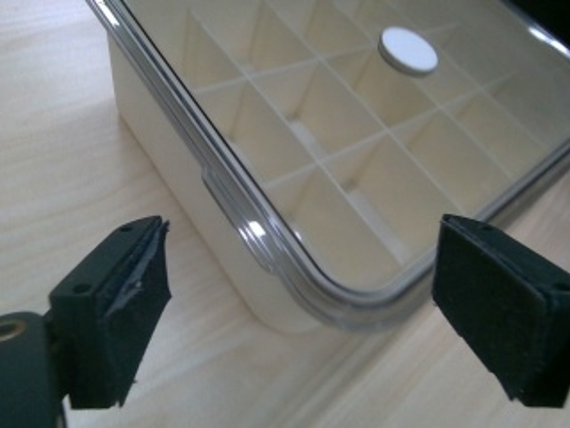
how much further is the box near (350, 170) than the point at (558, 268) from the cam about 16.6 centimeters
how much further is the point at (282, 95) than the point at (170, 197) from the cam about 3.4 centimeters
how much further is the point at (423, 125) than the point at (95, 138) from the cam about 4.6 centimeters
Depth to the point at (109, 82), please. about 23.4 centimeters
